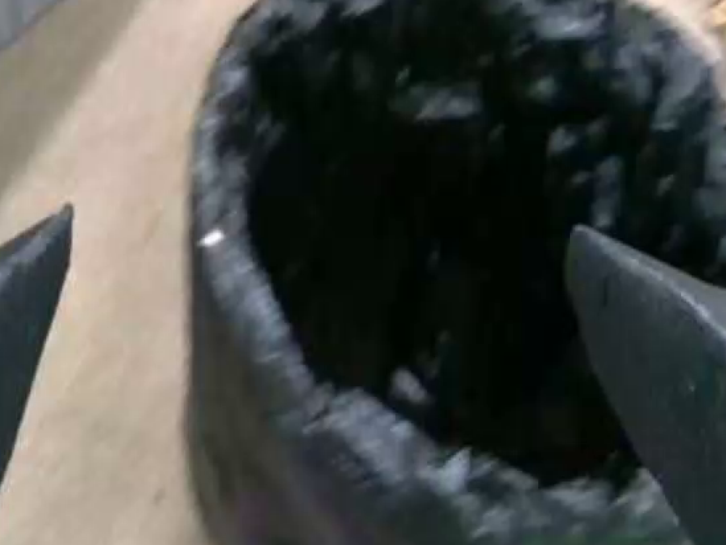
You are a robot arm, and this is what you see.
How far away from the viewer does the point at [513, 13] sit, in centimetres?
That's 37 centimetres.
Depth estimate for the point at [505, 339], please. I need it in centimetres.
About 46 centimetres.
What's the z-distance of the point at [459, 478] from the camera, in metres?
That's 0.21 metres.
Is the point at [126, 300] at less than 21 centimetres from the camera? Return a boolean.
False
